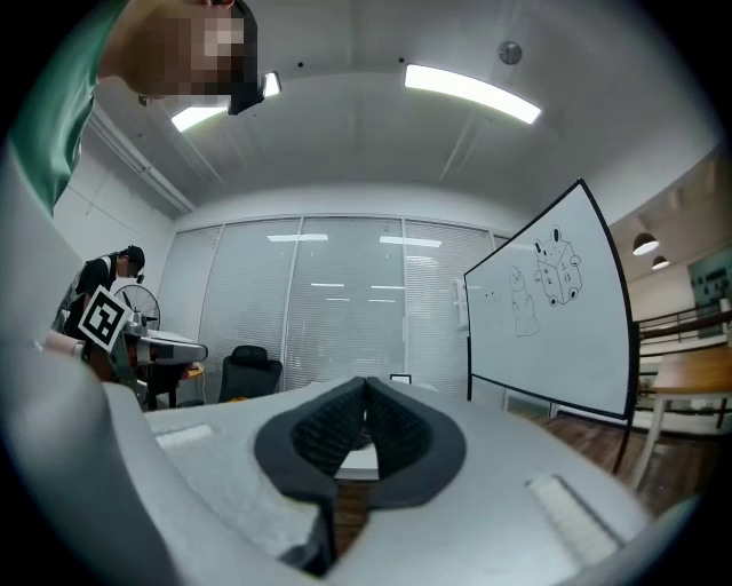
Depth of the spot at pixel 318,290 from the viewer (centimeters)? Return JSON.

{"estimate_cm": 158.6}

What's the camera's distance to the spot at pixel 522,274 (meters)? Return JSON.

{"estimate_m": 0.786}

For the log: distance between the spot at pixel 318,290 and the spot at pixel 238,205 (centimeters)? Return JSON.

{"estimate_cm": 168.6}

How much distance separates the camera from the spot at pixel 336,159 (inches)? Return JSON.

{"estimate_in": 79.7}

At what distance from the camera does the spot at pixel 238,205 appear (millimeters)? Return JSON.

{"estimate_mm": 1835}

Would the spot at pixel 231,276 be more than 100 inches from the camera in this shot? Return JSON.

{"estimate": false}

